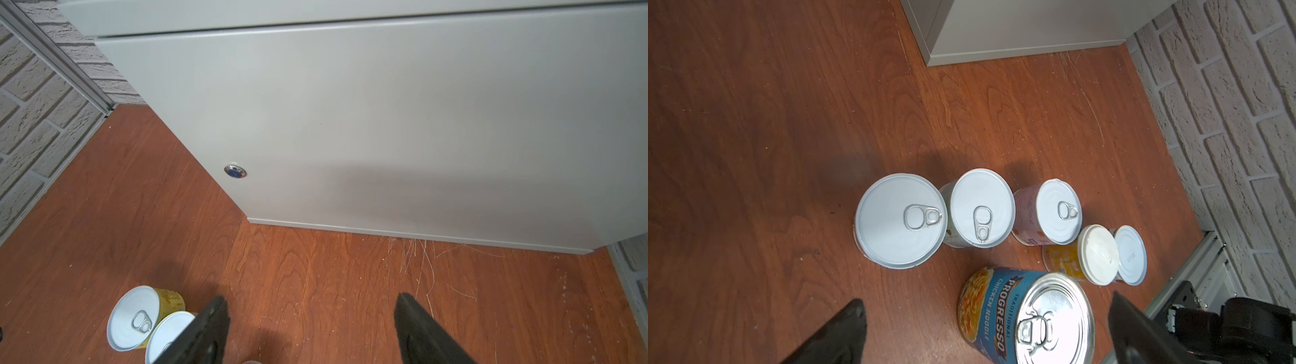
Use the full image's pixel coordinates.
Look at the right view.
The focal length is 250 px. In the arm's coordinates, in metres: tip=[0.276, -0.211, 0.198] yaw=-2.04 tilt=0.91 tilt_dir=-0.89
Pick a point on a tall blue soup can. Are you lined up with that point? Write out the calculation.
Tall blue soup can: pixel (1023, 327)
Where the gripper would land if lowered straight down: (898, 281)
Gap right in the picture ~ 0.077 m
Gap up in the picture ~ -0.028 m
Picture right, in the arm's axes = (cos(yaw), sin(yaw)) = (cos(-2.04), sin(-2.04)) = (-0.452, -0.892)
Picture up, in the arm's axes = (-sin(yaw), cos(yaw)) = (0.892, -0.452)
Move = gap right * picture right + gap up * picture up = 0.077 * (-0.452, -0.892) + (-0.028) * (0.892, -0.452) = (-0.060, -0.056) m
Goal = tip + move = (0.276, -0.211) + (-0.060, -0.056) = (0.216, -0.267) m
Distance to move = sqrt((-0.060)**2 + (-0.056)**2) = 0.082 m
Lined up (within 0.02 m)? 0.082 >= 0.02, so no
